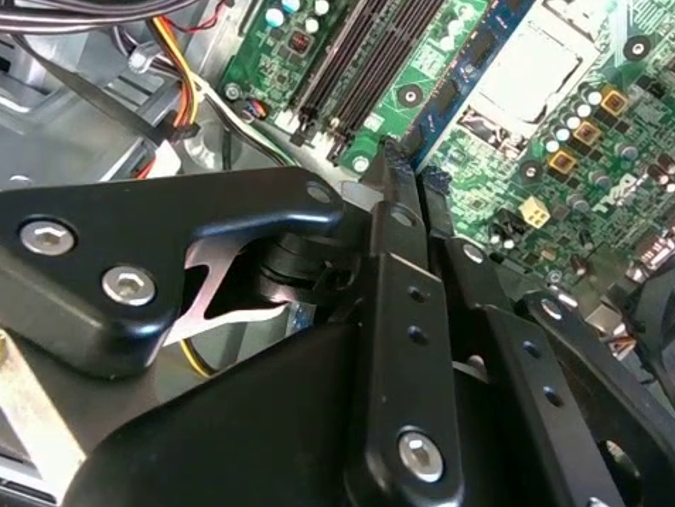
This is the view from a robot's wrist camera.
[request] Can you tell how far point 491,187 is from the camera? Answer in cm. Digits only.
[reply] 29
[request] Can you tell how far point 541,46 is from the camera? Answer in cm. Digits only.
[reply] 24
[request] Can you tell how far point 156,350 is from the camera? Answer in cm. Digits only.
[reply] 8
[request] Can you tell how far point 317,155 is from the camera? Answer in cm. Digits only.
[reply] 29
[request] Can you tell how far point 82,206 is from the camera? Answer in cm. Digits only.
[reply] 8
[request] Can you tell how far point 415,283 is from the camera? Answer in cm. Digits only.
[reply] 10
